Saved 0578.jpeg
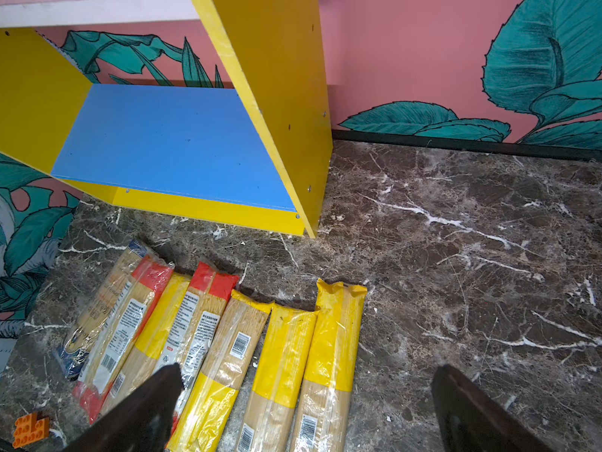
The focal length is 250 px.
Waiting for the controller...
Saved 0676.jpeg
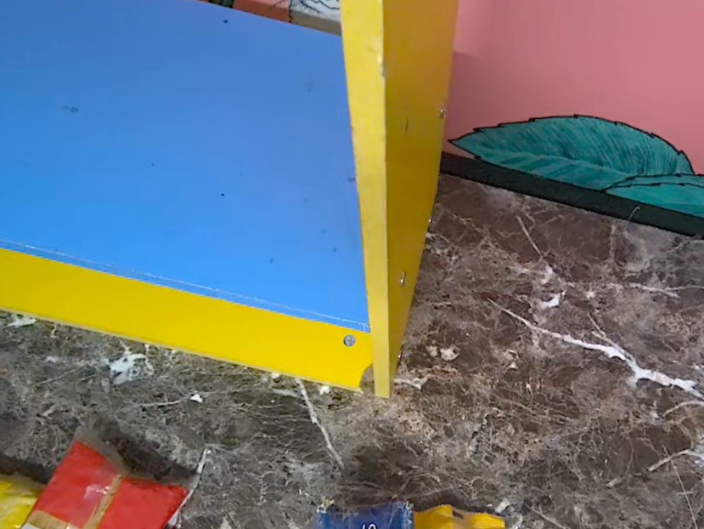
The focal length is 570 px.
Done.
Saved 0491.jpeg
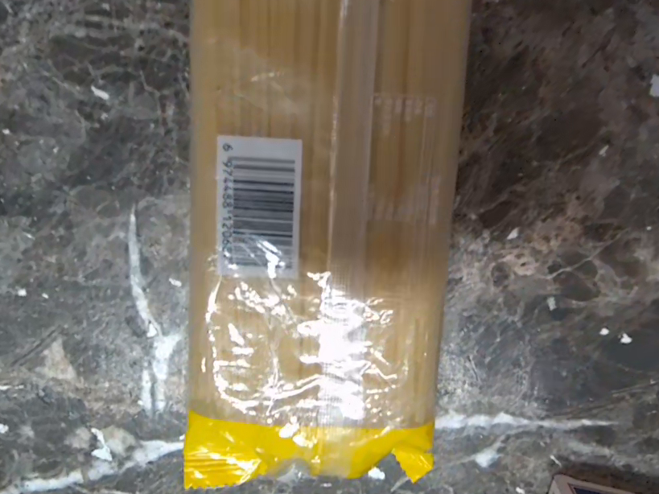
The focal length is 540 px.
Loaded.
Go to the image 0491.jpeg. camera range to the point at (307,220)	16 centimetres
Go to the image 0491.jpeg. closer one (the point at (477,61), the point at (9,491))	the point at (477,61)
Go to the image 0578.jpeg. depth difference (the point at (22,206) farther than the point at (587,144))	11 centimetres
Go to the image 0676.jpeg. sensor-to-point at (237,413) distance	48 centimetres
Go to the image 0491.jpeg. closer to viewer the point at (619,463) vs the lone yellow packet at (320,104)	the lone yellow packet at (320,104)
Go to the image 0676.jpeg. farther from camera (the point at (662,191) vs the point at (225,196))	the point at (662,191)
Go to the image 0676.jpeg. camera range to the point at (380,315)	33 centimetres
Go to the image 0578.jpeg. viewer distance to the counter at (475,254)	45 centimetres
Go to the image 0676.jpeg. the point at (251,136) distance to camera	41 centimetres
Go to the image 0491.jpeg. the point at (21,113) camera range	18 centimetres
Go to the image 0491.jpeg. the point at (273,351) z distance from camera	17 centimetres
